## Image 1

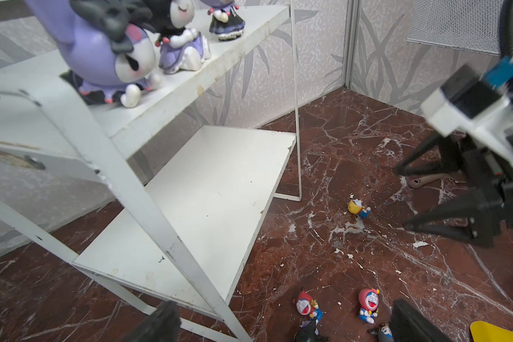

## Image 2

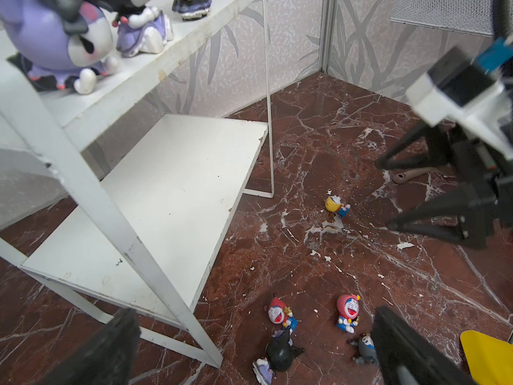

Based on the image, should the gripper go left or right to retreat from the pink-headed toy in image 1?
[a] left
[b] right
[a] left
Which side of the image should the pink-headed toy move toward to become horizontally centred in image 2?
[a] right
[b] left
[b] left
